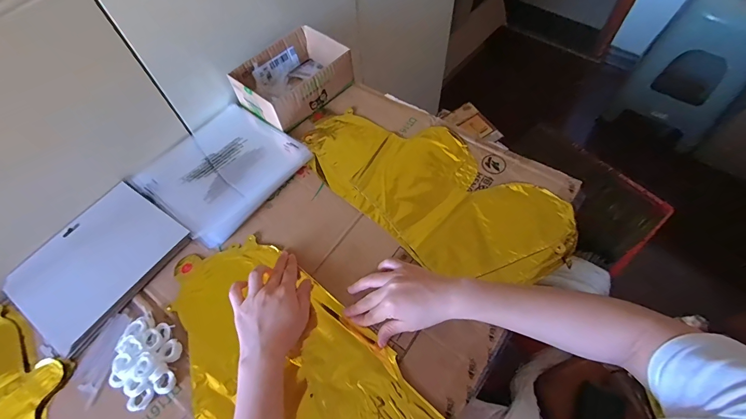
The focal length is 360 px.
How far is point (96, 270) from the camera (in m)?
0.495
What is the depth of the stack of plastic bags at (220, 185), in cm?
58.8
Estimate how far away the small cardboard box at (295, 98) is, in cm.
63.7
